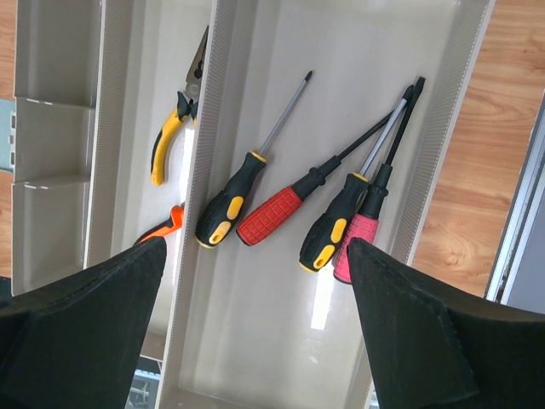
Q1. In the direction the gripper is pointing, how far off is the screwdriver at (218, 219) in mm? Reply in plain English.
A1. 74mm from the fingertips.

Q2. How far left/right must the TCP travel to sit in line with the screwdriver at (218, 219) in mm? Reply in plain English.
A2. 33mm left to line up with the screwdriver at (218, 219).

